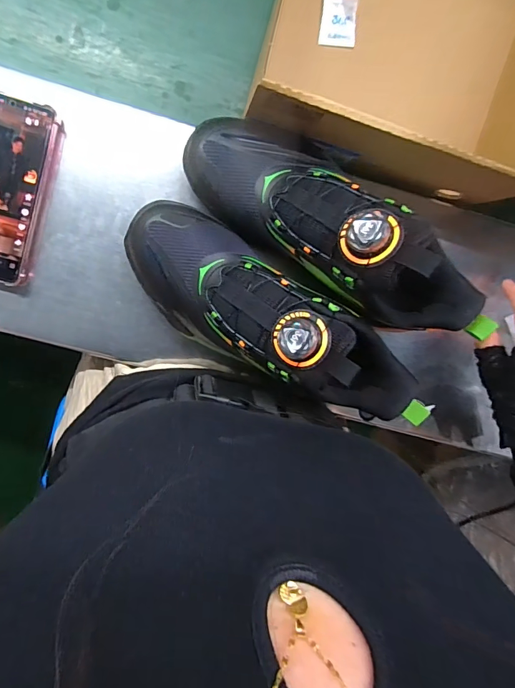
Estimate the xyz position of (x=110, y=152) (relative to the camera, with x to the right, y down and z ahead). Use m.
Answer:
(-0.145, -0.189, 0.379)

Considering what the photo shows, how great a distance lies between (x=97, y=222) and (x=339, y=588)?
0.347 metres

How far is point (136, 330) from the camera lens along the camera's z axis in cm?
40.1

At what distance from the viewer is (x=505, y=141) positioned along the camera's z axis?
0.401 metres

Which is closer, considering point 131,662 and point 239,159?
point 131,662

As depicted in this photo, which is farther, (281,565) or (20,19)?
(20,19)

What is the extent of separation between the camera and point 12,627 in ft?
0.533

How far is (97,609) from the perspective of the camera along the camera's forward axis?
15.7cm

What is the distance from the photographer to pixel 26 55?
0.361 meters

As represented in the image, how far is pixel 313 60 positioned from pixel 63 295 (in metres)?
0.339

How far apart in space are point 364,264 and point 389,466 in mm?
136

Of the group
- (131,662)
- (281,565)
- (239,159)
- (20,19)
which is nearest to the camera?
(131,662)

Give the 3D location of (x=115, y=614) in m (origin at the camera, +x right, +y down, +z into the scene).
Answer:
(-0.055, 0.103, 0.158)

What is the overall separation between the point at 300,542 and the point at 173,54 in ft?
1.421

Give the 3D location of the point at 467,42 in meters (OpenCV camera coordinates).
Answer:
(0.215, -0.312, 0.425)

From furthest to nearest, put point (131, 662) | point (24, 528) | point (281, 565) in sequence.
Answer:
point (24, 528) > point (281, 565) > point (131, 662)

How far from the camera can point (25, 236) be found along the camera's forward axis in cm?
35.5

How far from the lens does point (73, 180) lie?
36.5cm

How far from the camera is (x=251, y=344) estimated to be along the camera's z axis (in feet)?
1.063

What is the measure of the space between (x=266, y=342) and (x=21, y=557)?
20.2cm

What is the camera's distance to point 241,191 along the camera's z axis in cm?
32.6

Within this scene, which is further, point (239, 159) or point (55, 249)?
point (55, 249)

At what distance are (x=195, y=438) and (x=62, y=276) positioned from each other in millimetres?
248
